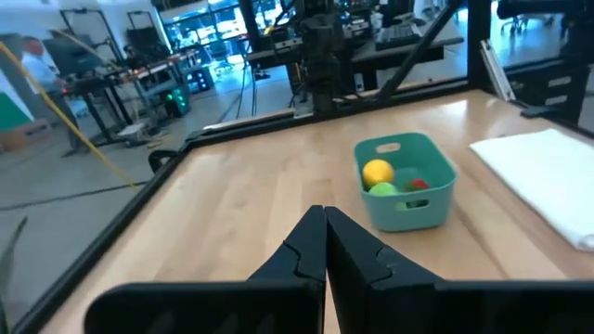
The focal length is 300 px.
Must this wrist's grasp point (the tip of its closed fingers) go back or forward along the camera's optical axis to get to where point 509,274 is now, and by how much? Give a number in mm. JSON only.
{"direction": "forward", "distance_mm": 152}

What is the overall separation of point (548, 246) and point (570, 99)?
63.1cm

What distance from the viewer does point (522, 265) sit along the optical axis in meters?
0.27

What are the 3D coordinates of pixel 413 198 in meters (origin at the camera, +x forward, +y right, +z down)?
(0.314, 0.120, 0.030)

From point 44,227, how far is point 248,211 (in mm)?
2989

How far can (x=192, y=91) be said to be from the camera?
189.84 inches

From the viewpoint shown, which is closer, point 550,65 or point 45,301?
point 45,301

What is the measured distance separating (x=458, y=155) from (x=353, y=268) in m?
0.46

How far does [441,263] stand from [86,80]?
446.5 centimetres

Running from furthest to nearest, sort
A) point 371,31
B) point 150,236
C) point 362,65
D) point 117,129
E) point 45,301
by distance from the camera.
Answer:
point 117,129 → point 371,31 → point 362,65 → point 150,236 → point 45,301

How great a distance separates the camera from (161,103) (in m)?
4.62

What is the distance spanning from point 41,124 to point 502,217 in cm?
678.1

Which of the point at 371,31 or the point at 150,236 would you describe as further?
the point at 371,31

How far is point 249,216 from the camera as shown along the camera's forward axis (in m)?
0.45

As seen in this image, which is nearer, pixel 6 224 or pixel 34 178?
pixel 6 224

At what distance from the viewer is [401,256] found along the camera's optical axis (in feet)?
0.23

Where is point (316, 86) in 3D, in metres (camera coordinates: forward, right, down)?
(0.714, 0.040, -0.198)

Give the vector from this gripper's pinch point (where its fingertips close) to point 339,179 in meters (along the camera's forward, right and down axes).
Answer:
(0.373, 0.054, -0.004)

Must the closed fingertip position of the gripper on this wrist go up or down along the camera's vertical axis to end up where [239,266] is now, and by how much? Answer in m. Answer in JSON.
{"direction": "down", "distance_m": 0.095}

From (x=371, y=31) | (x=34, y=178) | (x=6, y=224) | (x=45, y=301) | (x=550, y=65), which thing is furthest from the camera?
(x=34, y=178)

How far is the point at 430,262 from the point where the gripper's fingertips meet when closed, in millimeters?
233

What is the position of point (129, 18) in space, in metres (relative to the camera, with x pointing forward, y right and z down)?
(4.308, -2.461, -2.201)

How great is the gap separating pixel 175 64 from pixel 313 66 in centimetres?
461.7

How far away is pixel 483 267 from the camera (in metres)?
0.28

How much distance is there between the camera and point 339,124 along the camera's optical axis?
2.272 ft

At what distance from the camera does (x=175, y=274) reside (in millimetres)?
369

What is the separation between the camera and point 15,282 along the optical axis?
1937 mm
